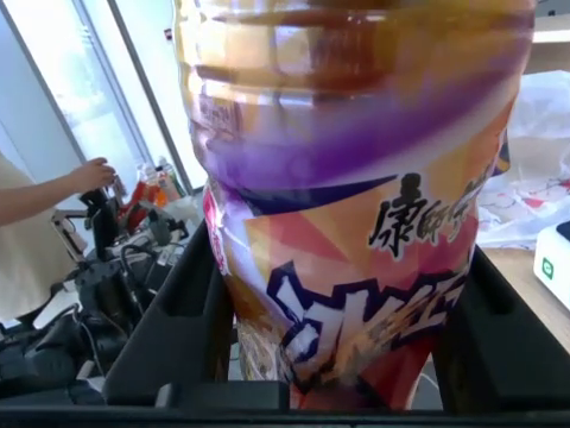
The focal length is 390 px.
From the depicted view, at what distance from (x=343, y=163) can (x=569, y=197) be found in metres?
0.506

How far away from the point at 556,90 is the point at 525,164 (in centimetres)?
11.7

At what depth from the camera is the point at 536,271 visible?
393 mm

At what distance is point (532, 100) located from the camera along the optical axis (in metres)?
0.585

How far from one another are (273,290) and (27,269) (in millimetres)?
1302

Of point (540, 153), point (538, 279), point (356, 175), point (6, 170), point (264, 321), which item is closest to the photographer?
point (356, 175)

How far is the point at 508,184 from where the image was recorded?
59.0 centimetres

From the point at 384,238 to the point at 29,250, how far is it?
4.373 feet

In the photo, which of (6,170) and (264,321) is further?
(6,170)

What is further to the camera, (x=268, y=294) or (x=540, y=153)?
(x=540, y=153)

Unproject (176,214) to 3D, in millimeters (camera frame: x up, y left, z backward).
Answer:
(-1, 403, -1459)

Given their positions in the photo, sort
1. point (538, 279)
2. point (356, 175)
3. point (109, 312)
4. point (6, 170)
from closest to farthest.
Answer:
1. point (356, 175)
2. point (538, 279)
3. point (109, 312)
4. point (6, 170)

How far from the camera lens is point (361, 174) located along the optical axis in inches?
2.41

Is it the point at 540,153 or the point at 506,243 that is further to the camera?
the point at 540,153

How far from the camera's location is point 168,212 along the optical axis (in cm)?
146.3

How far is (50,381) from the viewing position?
528 mm

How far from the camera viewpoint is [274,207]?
0.221ft

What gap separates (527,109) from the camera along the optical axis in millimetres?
602

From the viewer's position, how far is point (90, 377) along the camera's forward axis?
1.760 ft

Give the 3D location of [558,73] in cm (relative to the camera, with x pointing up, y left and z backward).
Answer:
(20.5, -39.7, -54.5)

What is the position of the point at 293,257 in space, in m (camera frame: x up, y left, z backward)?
(-0.008, -0.002, -0.071)

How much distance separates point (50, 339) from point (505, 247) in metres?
0.595
